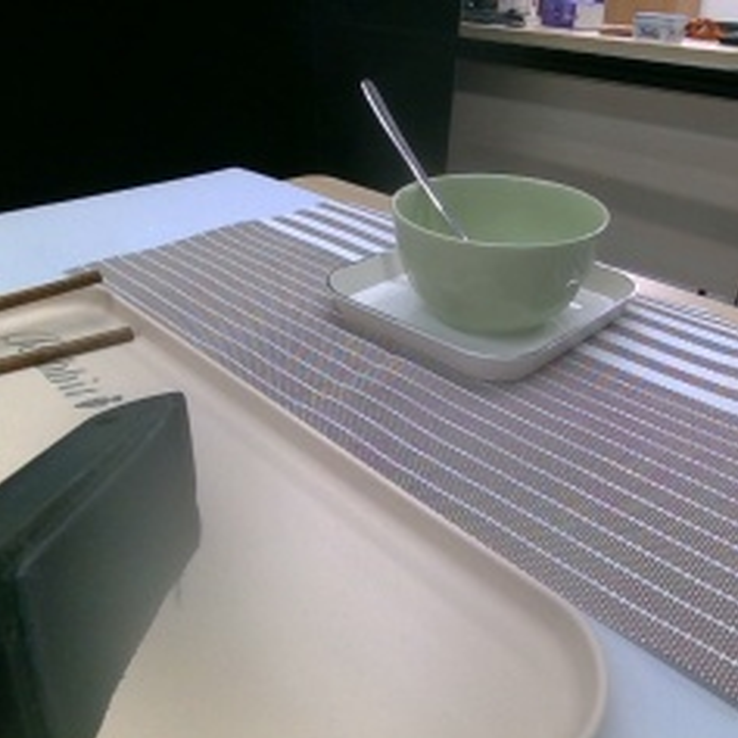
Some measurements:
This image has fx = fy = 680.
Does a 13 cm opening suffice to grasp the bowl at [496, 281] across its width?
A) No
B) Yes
B
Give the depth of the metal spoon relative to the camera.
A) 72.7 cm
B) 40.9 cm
B
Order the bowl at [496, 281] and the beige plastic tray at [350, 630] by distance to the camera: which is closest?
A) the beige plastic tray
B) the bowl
A
